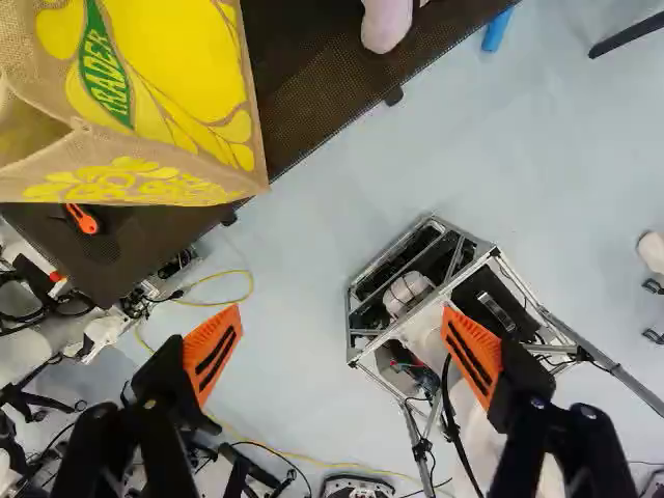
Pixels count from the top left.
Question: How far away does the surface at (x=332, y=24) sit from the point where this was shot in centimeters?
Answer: about 39.5 cm

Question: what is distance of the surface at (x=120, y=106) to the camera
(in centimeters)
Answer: about 24.3 cm

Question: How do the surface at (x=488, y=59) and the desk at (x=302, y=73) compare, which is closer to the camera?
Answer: the desk at (x=302, y=73)

